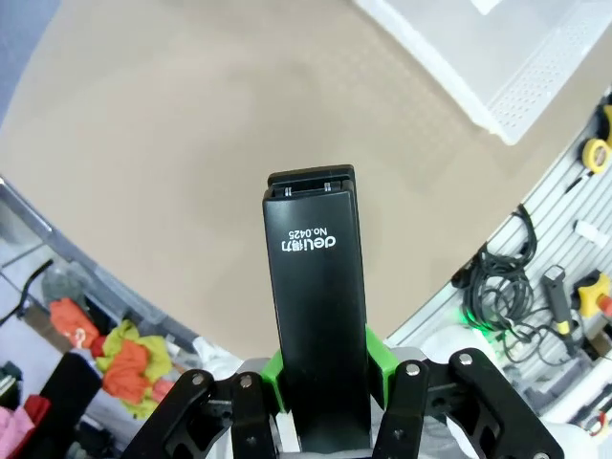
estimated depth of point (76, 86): 308 mm
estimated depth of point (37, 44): 280 mm
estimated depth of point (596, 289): 550 mm
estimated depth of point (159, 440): 79 mm
